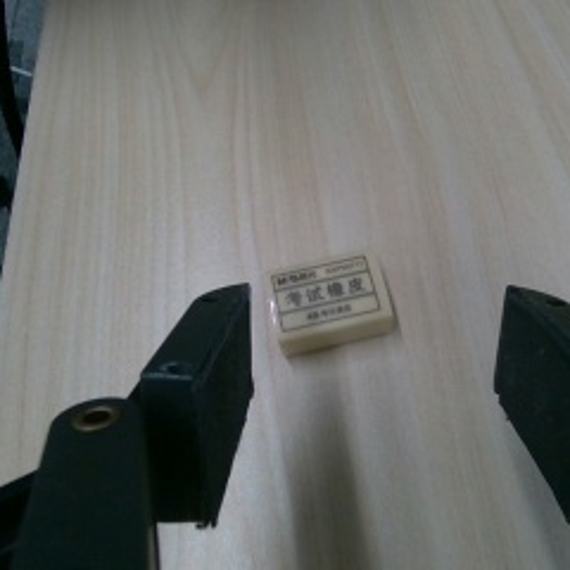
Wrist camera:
What distance is the cream eraser at (331, 302) from the camera at? Roughly is fine. Tell me briefly.
Answer: Roughly 14cm.
Please work out how wide the cream eraser at (331, 302) is. Roughly is fine. Tell me briefly.
Answer: 3cm wide.
